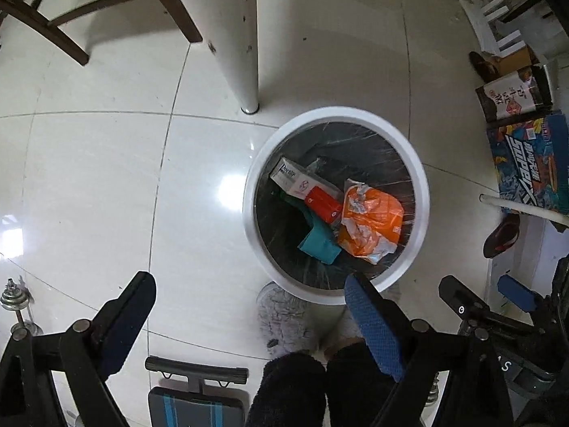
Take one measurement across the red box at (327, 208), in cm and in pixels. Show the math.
Real span ≈ 5.9 cm
Edges: (309, 192), (339, 218)
Apparent span = √((339 − 309)² + (218 − 192)²) = 40 px
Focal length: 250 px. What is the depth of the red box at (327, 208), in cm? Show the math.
Depth = focal length × real span ÷ apparent span = 250 × 5.9 ÷ 40 = 36.9 cm
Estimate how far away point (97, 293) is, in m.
0.622
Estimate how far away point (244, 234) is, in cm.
57.3
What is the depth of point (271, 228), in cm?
34.3
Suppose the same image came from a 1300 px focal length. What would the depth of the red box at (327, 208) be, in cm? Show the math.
Depth = focal length × real span ÷ apparent span = 1300 × 5.9 ÷ 40 = 191.8 cm
